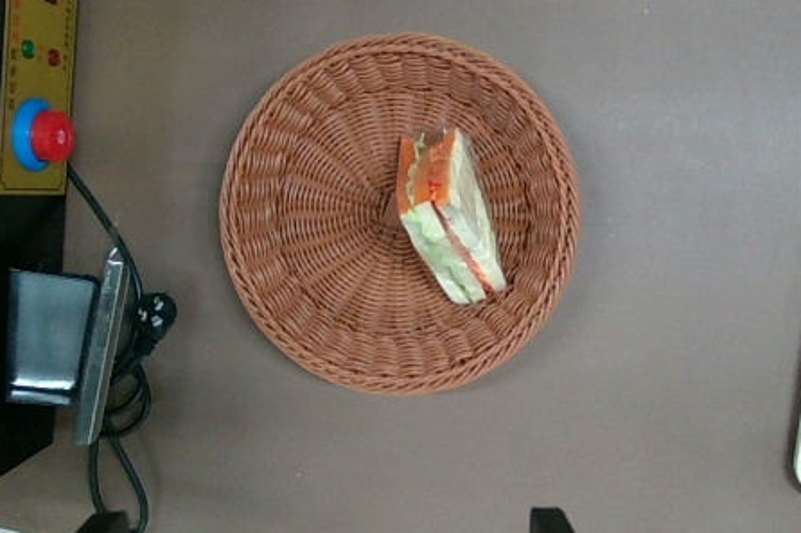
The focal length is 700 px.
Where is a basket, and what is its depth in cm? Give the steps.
Pixel: (333, 280)
Edge pixels: (220, 214), (579, 214)
Size in the image = 579 − 220 = 359 px
Physical size ≈ 29.2 cm
Distance = focal length × physical size ÷ size in the image = 700 × 29.2 ÷ 359 = 56.9 cm
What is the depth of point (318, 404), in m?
0.629
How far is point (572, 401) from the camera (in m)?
0.624
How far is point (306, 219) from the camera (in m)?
0.609
